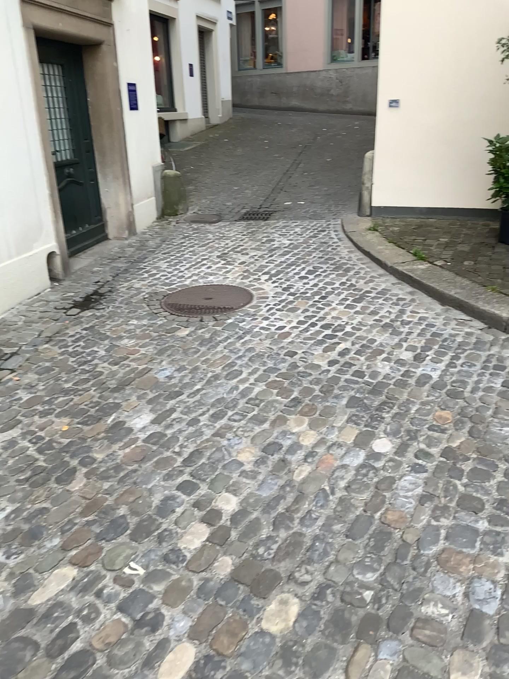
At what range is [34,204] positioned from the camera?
446cm

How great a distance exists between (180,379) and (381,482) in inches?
52.3

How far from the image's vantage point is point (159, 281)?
15.6ft

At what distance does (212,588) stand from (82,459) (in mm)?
968

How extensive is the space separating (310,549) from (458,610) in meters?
0.50

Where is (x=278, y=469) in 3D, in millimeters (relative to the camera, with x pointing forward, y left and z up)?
(2367, -105, -576)

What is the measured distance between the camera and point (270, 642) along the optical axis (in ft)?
5.31

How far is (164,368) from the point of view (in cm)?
328

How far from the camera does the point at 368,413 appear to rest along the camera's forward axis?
274 cm

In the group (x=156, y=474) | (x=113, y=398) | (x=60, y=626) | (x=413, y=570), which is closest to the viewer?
(x=60, y=626)

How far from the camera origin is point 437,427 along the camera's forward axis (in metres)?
2.61

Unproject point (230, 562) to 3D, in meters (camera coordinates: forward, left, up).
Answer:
(1.91, 0.08, -0.78)

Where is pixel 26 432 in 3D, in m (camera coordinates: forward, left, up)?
(2.72, 1.10, -0.48)

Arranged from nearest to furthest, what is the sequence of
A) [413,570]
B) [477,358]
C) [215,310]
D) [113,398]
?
[413,570] < [113,398] < [477,358] < [215,310]

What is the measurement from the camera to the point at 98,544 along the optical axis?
2.01m

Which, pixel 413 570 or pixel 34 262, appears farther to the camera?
pixel 34 262

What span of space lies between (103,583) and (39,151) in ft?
12.2

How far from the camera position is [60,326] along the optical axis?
3990 millimetres

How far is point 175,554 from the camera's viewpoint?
1.95 meters

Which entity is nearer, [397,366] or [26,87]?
[397,366]

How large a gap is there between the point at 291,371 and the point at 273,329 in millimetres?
625

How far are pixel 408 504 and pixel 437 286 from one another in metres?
2.53

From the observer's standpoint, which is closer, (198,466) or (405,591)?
(405,591)
